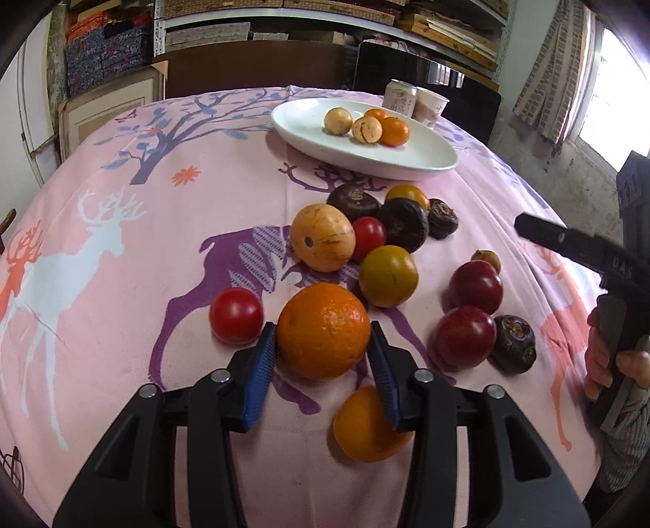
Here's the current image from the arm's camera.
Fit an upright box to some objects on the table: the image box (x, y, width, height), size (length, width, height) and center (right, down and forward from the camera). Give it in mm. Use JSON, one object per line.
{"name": "red cherry tomato", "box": [434, 306, 62, 64], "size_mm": [37, 28, 33], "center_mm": [79, 46, 126]}

